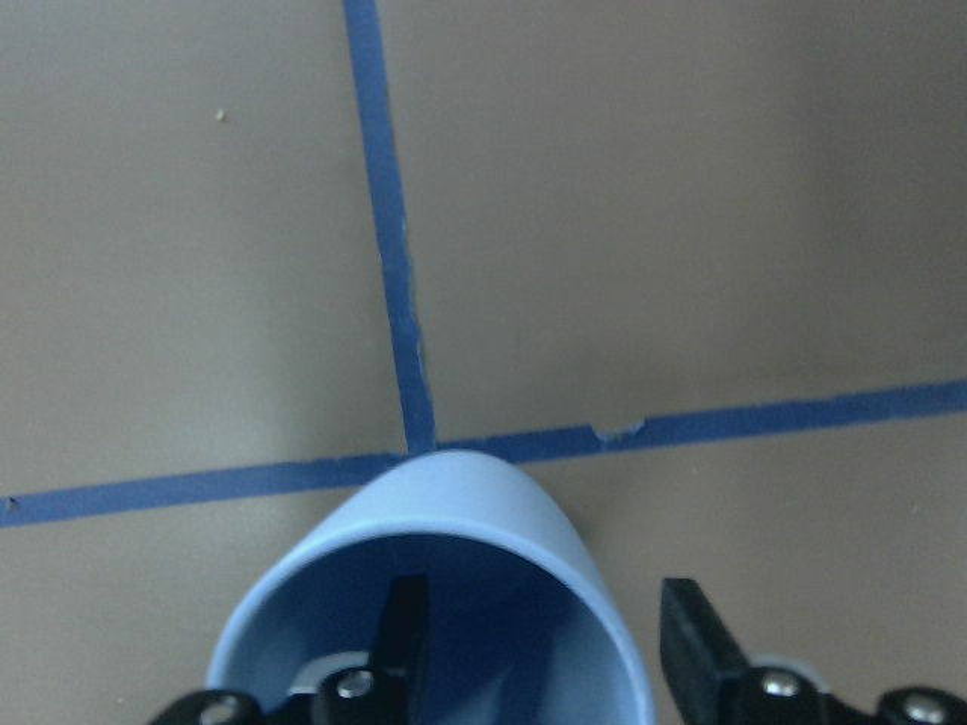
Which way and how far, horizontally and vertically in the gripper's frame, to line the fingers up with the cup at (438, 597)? 2.9 cm to the left, 2.5 cm down
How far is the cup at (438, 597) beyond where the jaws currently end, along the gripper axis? 6.3 cm
